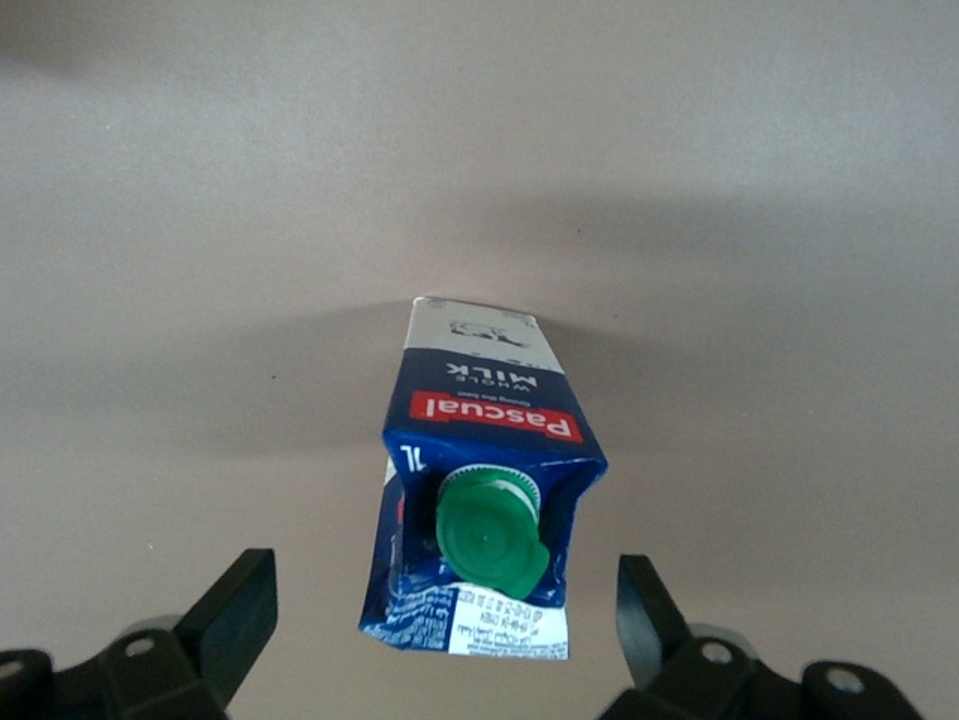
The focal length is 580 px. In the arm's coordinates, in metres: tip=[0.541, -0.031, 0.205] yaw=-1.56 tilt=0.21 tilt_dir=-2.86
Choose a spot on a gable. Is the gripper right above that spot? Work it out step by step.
Gable: at (444, 630)
Spot straight below the gripper: (447, 570)
Error right in the picture ≈ -0.002 m
Error up in the picture ≈ -0.023 m
Picture right, in the arm's axes = (cos(yaw), sin(yaw)) = (cos(-1.56), sin(-1.56)) = (0.011, -1.000)
Picture up, in the arm's axes = (-sin(yaw), cos(yaw)) = (1.000, 0.011)
Move = error right × picture right + error up × picture up = -0.002 × (0.011, -1.000) + (-0.023) × (1.000, 0.011) = (-0.023, 0.002) m
New position = tip + move = (0.541, -0.031) + (-0.023, 0.002) = (0.518, -0.029) m
Distance to move = √((-0.023)² + 0.002²) = 0.023 m
Lined up (within 0.02 m)? 0.023 ≥ 0.02, so no
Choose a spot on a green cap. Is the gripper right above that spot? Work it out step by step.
Green cap: at (489, 527)
Spot straight below the gripper: (447, 570)
Error right in the picture ≈ 0.012 m
Error up in the picture ≈ 0.015 m
Picture right, in the arm's axes = (cos(yaw), sin(yaw)) = (cos(-1.56), sin(-1.56)) = (0.011, -1.000)
Picture up, in the arm's axes = (-sin(yaw), cos(yaw)) = (1.000, 0.011)
Move = error right × picture right + error up × picture up = 0.012 × (0.011, -1.000) + 0.015 × (1.000, 0.011) = (0.015, -0.012) m
New position = tip + move = (0.541, -0.031) + (0.015, -0.012) = (0.556, -0.043) m
Distance to move = √(0.015² + (-0.012)²) = 0.019 m
Lined up (within 0.02 m)? 0.019 < 0.02, so yes
